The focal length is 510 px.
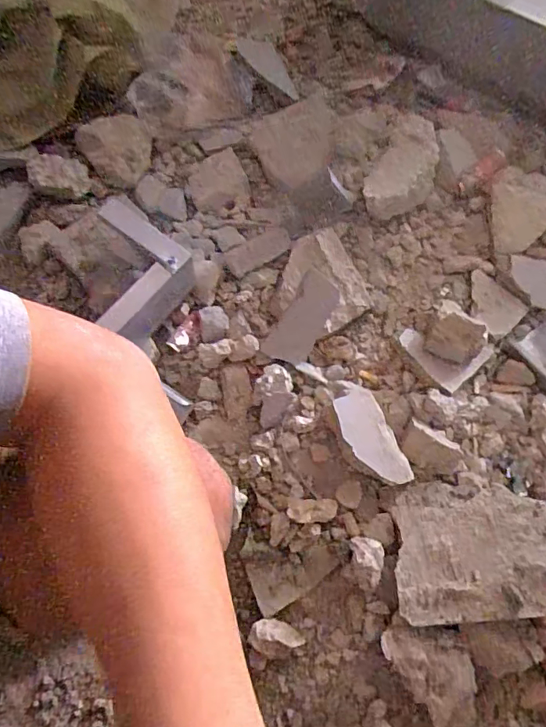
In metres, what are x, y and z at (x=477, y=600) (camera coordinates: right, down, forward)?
(0.214, 0.248, 0.528)

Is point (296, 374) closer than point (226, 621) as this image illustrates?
No

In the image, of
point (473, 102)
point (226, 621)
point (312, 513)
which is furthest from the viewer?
point (473, 102)

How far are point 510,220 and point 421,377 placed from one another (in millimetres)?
300

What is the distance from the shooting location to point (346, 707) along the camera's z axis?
0.550 metres

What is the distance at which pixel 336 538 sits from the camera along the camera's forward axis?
60.1cm

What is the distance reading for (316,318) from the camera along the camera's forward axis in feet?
2.296

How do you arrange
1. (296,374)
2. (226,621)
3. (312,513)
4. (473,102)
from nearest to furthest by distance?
(226,621) < (312,513) < (296,374) < (473,102)

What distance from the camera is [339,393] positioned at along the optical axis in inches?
25.80

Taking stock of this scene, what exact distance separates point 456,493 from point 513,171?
51.6 centimetres

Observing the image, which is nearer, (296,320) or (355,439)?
(355,439)

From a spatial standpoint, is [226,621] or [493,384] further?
[493,384]

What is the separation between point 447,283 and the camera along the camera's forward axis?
0.744 meters

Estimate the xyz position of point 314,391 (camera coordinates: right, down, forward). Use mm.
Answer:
(55, 37, 668)

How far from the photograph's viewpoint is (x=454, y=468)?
0.615m

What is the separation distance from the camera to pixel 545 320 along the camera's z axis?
2.311ft

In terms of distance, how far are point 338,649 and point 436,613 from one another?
0.124 m

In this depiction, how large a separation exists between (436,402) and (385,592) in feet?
0.776

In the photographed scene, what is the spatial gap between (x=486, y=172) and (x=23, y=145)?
698 mm

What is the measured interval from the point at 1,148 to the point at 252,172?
0.372 m

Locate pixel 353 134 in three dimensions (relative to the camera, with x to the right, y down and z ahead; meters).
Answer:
(0.125, -0.353, 0.777)

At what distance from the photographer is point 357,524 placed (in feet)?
2.005

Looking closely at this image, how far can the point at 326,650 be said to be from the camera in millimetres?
575
